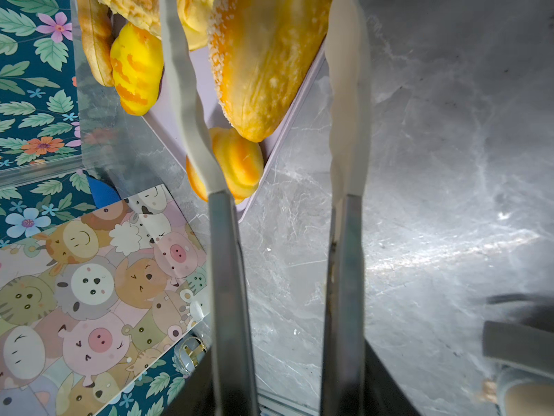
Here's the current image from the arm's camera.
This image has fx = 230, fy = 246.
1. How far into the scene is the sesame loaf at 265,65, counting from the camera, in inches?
Close to 4.8 inches.
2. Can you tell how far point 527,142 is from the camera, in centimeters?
It's roughly 10.3 centimeters from the lens.
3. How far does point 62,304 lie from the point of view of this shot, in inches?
About 11.0 inches.
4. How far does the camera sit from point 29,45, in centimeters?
45.2 centimeters or so.
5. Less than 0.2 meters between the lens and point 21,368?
No.
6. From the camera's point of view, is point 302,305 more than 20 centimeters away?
Yes.
